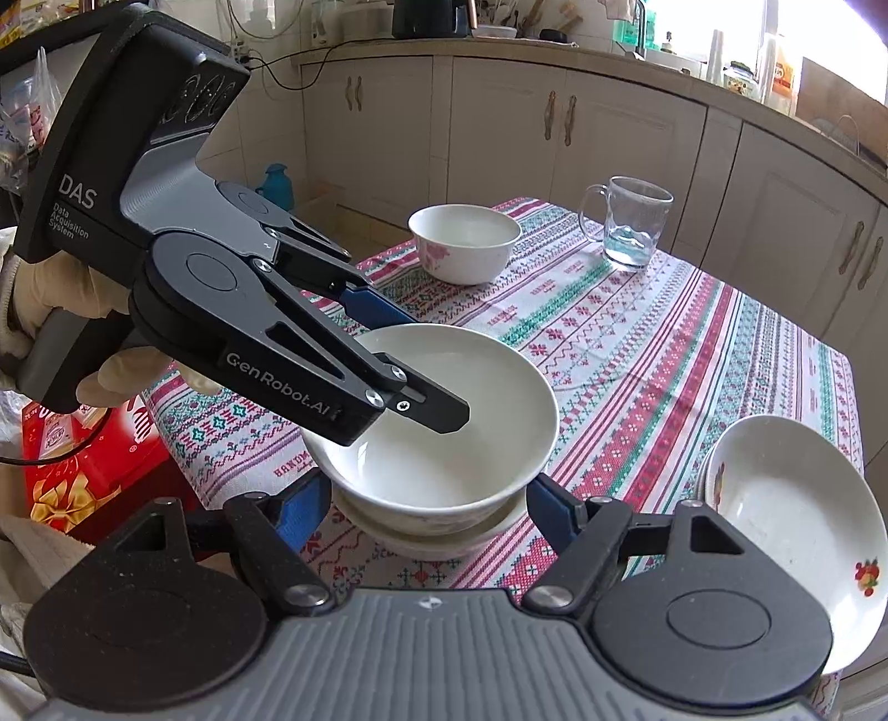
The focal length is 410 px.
Depth estimate for the white dish @ x=448, y=547, please. In cm, please. Leave out the unit.
Answer:
13.7
What depth does the camera see the white bowl @ x=467, y=251 at? In cm, please. Leave out the unit.
Answer:
34.9
3.6 centimetres wide hole, the white bowl @ x=467, y=251 pass or not
Reply YES or NO.
Answer:
NO
